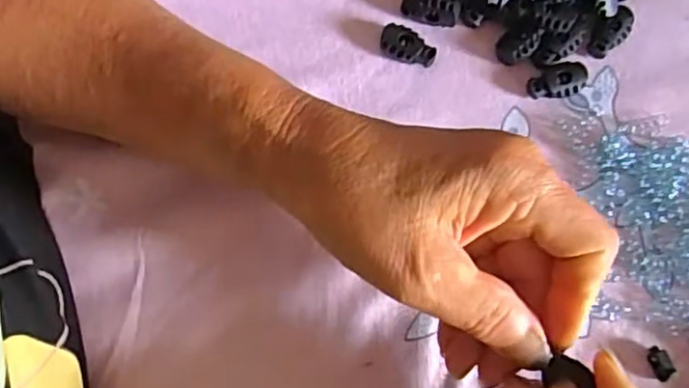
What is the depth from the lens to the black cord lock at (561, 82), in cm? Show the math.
Edge pixels: (526, 86), (588, 76)
True size across the view: about 3.1 cm
Size in pixels = sqrt((588 - 526)^2 + (86 - 76)^2) = 63 px
Focal length: about 650 px
Distance from the camera = focal length * true size / size in pixels = 650 * 3.1 / 63 = 32.0 cm
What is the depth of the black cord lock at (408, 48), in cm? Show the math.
Edge pixels: (379, 37), (436, 54)
True size across the view: about 3.0 cm
Size in pixels = sqrt((436 - 379)^2 + (54 - 37)^2) = 59 px
Distance from the camera = focal length * true size / size in pixels = 650 * 3.0 / 59 = 33.1 cm
